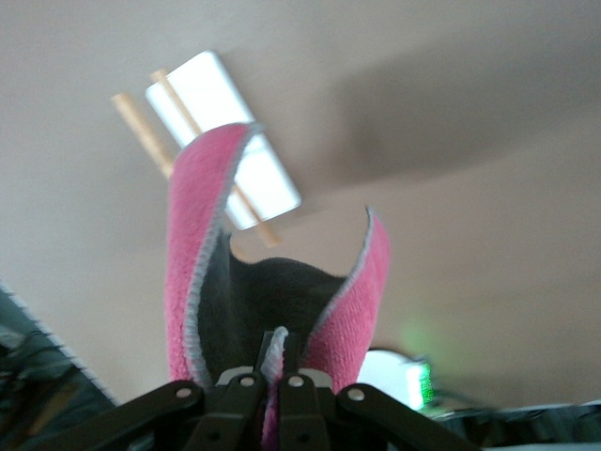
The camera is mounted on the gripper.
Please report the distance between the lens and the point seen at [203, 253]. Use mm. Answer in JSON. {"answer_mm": 161}
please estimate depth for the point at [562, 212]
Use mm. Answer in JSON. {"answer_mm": 510}
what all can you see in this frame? A fuzzy two-tone fabric item in black gripper jaws, a ceiling light, two wooden sticks, a green glow at lower right and dark shapes in the bottom corners.
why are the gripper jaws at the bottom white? They're black, not white.
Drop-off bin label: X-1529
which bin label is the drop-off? X-1529
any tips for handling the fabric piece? Grip it firmly, it's soft and bends easily.
